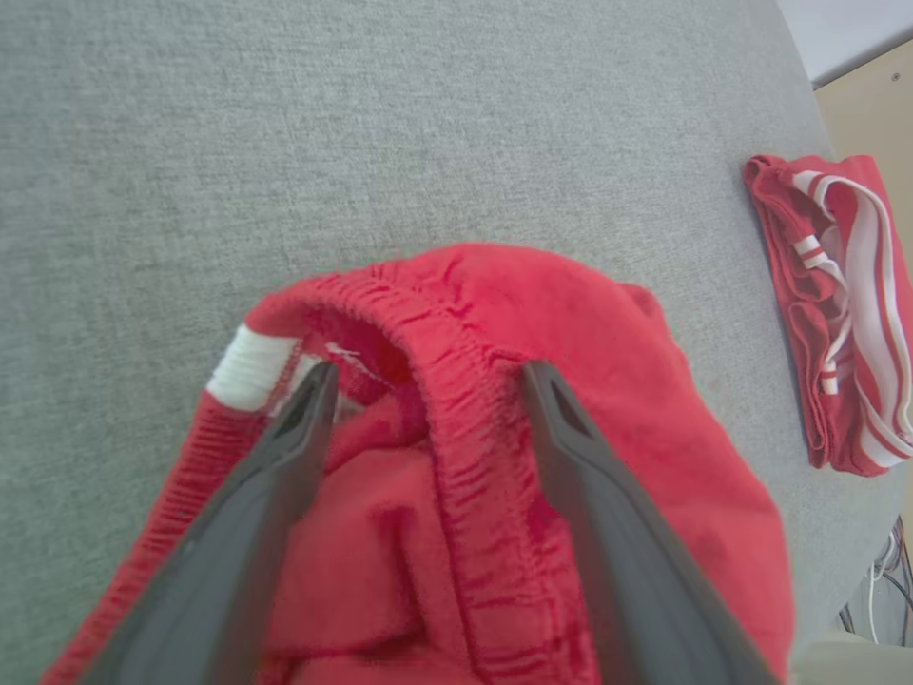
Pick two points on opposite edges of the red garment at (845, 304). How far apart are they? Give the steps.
True span ~ 16.1 cm
Opposite edges: (811, 157), (885, 472)
Span in the image = sqrt((885 - 811)**2 + (472 - 157)**2) = 324 px
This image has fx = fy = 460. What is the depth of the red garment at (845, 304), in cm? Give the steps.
Distance = focal length * true span / span in the image = 460 * 16.1 / 324 = 22.9 cm
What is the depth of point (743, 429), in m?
0.221
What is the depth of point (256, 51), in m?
0.125
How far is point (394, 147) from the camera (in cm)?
14.2
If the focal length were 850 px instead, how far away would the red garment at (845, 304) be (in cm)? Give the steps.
Distance = focal length * true span / span in the image = 850 * 16.1 / 324 = 42.2 cm
